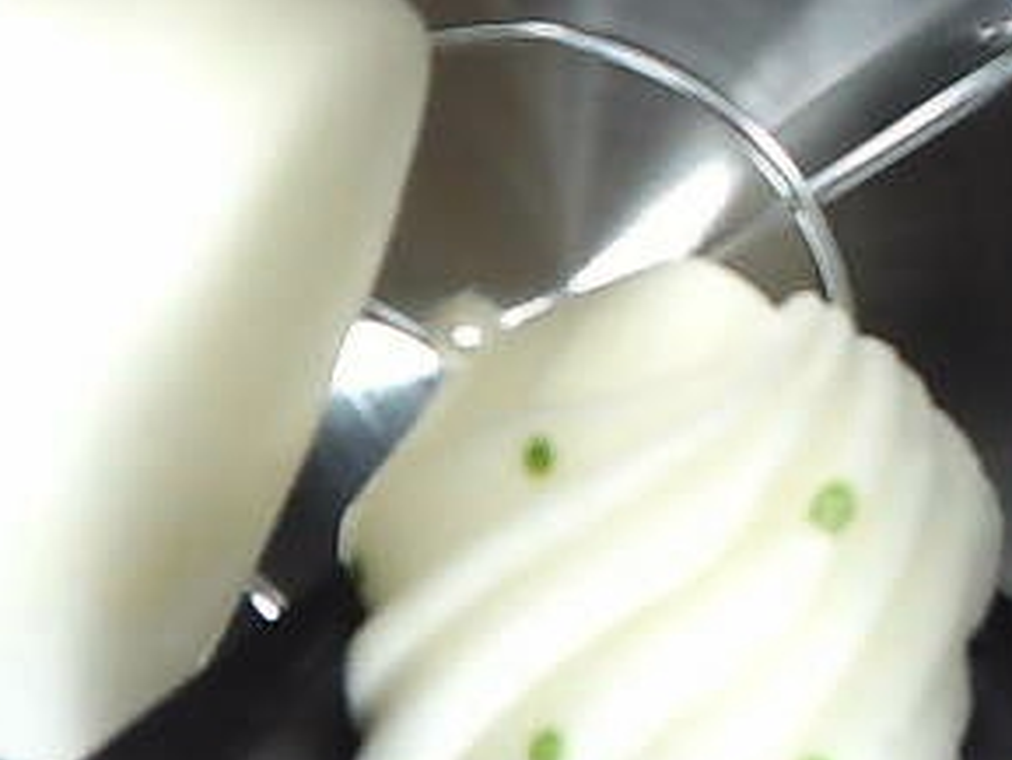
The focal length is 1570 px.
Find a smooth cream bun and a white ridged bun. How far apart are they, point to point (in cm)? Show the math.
Smooth cream bun: at (19, 299), depth ≈ 9.2 cm
White ridged bun: at (667, 663), depth ≈ 10.8 cm
Difference in the image plane ≈ 4.6 cm
Depth difference = 10.8 - 9.2 = 1.6 cm
Straight-line distance = sqrt(difference in the image plane^2 + depth difference^2) = sqrt(4.6^2 + 1.6^2) = 4.9 cm
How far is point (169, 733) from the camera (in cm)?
9.4
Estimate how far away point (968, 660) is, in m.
0.11
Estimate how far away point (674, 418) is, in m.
0.11
